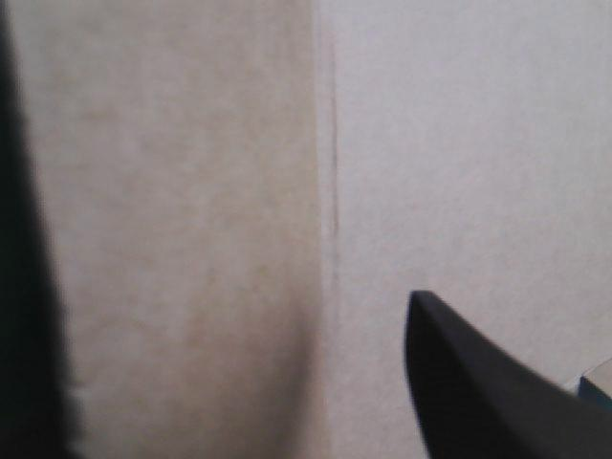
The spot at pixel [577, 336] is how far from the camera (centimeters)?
26.1 centimeters
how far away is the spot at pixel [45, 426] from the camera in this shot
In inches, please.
2.6 inches
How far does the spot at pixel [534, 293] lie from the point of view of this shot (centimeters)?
23.0 centimeters
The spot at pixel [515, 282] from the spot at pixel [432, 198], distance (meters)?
0.074 meters
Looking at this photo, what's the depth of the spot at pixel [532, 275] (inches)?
8.9 inches
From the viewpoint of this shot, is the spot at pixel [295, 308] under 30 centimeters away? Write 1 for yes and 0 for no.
1
